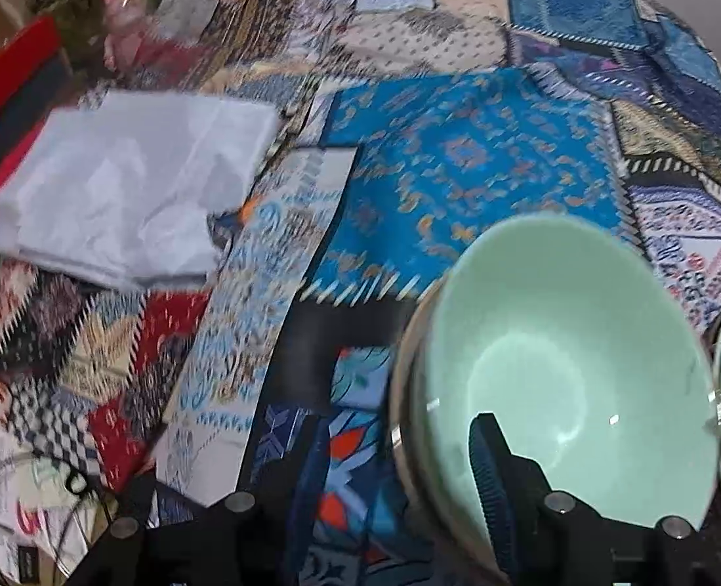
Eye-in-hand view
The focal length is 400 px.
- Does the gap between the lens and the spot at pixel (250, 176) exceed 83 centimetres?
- no
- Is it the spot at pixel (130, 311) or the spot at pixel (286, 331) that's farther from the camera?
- the spot at pixel (130, 311)
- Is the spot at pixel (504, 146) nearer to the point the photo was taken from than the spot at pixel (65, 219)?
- yes
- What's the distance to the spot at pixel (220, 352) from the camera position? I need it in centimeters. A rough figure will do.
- about 24 centimetres
